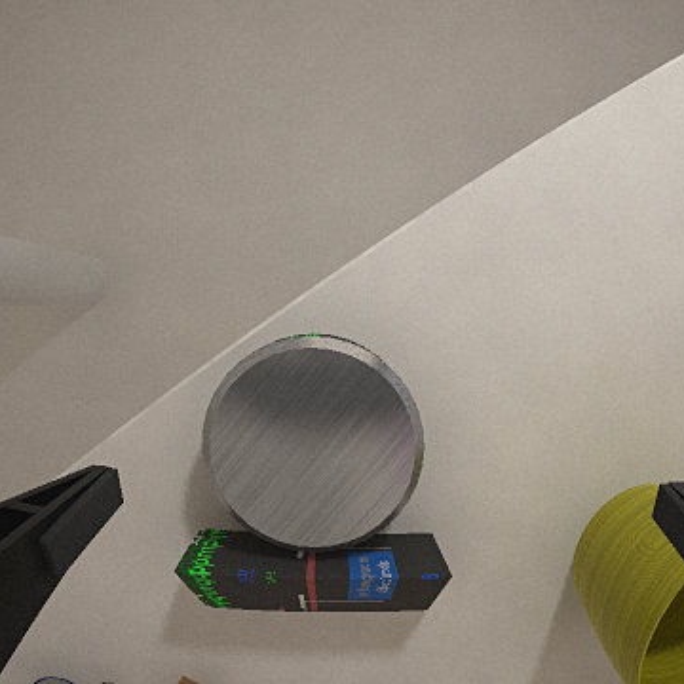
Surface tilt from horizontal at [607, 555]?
81 degrees
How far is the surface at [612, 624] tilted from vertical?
6 degrees
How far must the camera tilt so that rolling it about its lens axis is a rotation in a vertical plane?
87 degrees
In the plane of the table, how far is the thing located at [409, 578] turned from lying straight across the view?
1 degree
